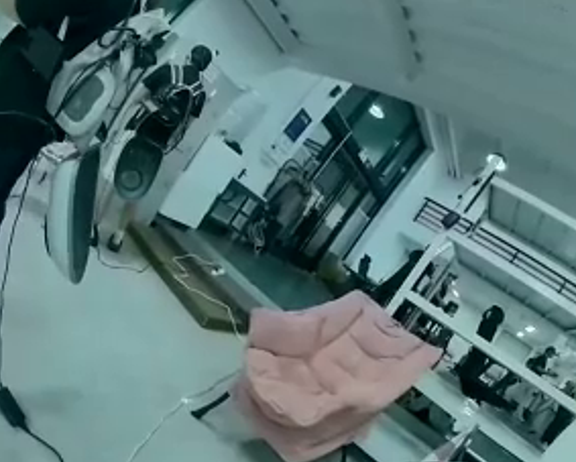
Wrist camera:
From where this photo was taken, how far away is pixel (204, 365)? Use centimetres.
About 182.2 centimetres.
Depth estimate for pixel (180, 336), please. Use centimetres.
Close to 203.4 centimetres.
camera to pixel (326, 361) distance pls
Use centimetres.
142.8 centimetres.
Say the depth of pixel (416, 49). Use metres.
Somewhere near 2.627 metres.
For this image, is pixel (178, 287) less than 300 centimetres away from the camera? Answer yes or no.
yes
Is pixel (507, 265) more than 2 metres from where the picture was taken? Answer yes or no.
no
